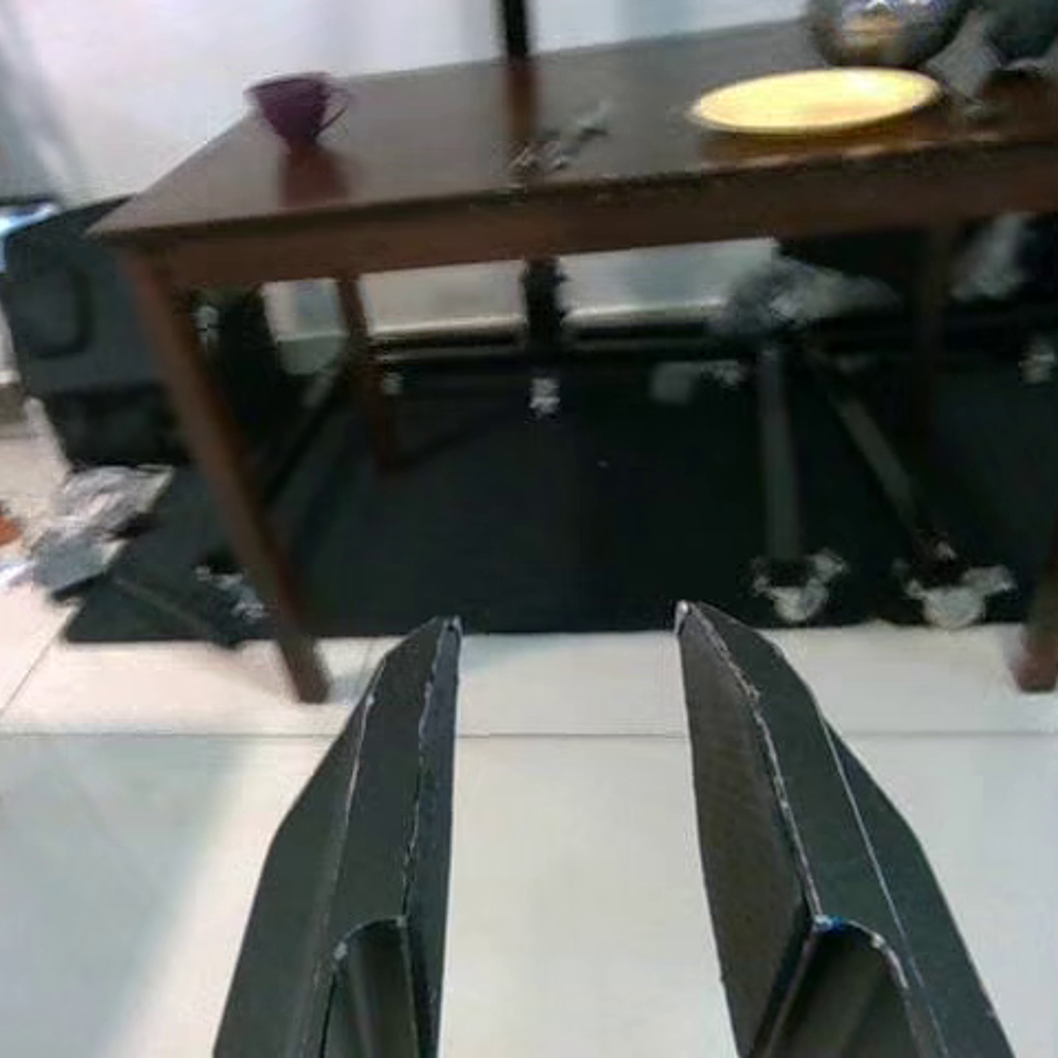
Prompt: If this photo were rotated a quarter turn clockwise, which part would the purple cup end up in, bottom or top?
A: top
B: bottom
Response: A

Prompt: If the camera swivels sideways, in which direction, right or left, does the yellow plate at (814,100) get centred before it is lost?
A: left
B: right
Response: B

